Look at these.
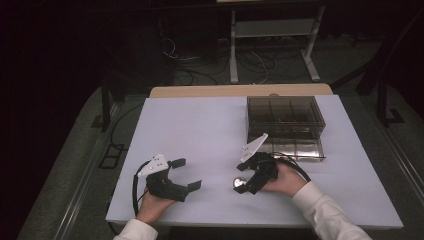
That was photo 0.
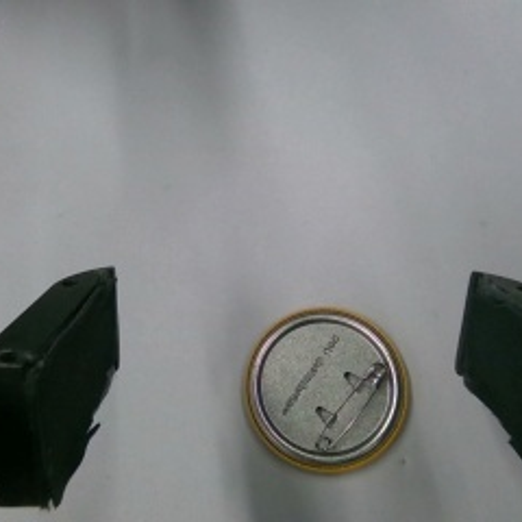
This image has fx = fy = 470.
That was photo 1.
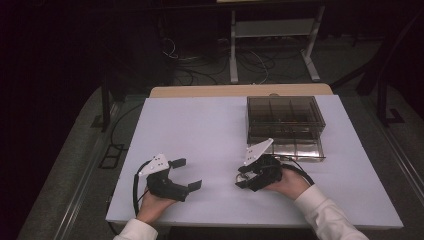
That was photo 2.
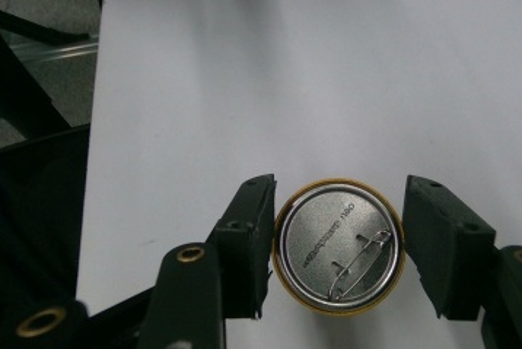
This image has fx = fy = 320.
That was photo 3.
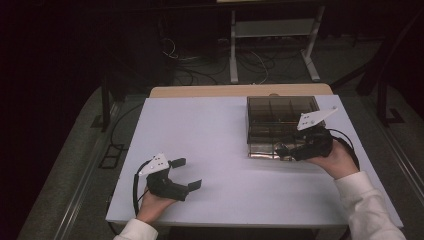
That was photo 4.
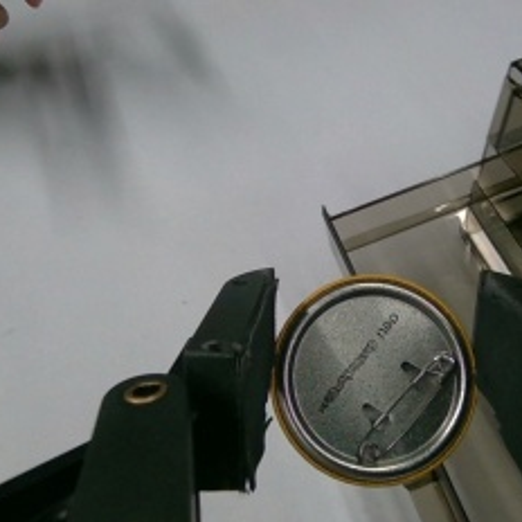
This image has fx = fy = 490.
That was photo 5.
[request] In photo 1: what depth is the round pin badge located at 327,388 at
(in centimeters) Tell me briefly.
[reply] The depth is 13.1 centimeters.
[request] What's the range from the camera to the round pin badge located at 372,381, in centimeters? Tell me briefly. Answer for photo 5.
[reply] The depth is 8.6 centimeters.
